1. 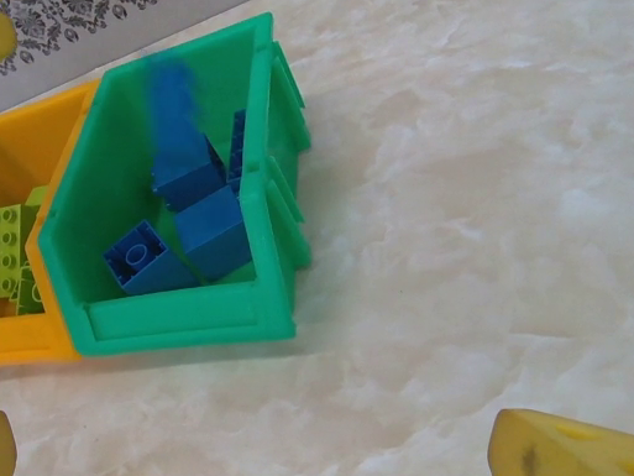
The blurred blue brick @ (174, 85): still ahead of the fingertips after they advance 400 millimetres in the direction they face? No.
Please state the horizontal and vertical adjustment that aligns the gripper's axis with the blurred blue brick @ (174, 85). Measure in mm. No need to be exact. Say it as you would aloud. Left: forty-eight millimetres, up: thirty-two millimetres.
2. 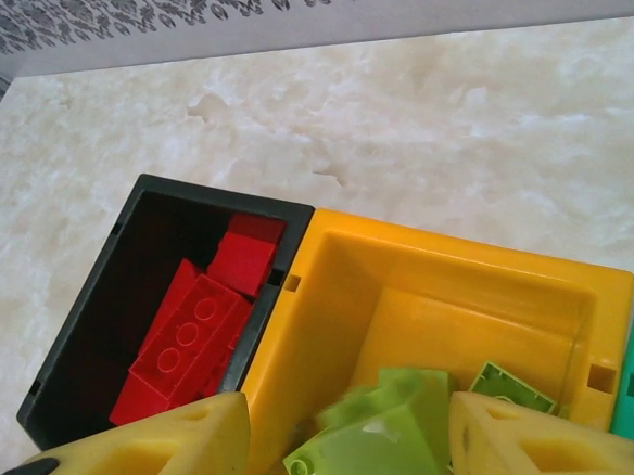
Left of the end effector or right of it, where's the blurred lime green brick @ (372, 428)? Right.
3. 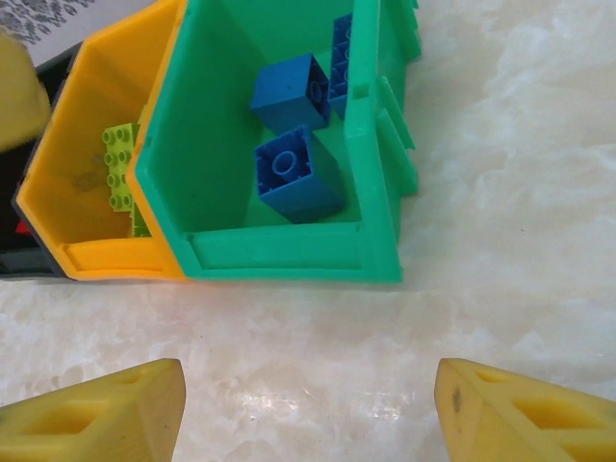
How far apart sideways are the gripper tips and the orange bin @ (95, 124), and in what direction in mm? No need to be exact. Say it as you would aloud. Left: one hundred sixty-one millimetres.
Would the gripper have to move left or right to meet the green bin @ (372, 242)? Right.
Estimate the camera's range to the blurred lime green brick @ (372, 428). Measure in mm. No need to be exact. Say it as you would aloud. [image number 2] One hundred sixty-four millimetres.
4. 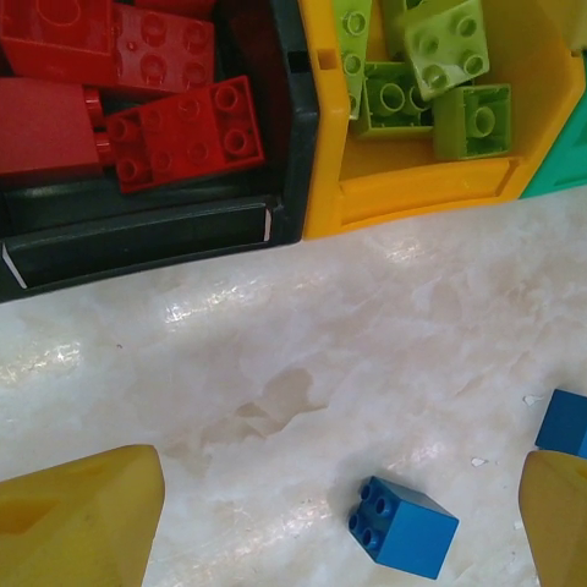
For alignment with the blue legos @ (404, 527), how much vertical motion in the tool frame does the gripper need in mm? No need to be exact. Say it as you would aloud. Down: one hundred twenty-nine millimetres.
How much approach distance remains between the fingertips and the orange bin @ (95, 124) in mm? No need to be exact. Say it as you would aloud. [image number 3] Two hundred twenty-six millimetres.
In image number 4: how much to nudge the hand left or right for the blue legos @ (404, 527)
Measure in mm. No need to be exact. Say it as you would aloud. Right: thirty millimetres.
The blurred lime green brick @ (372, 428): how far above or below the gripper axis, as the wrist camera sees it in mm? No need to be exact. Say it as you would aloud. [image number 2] Down: sixty millimetres.
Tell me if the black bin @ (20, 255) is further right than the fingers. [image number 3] No.
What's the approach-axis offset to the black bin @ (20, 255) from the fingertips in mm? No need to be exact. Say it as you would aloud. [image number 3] One hundred ninety-four millimetres.
